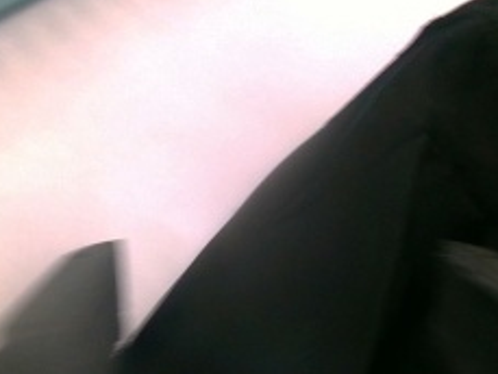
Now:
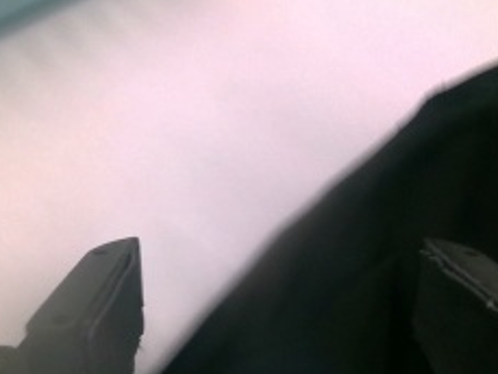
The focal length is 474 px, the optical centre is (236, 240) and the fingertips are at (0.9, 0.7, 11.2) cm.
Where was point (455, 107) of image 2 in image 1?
[449, 32]
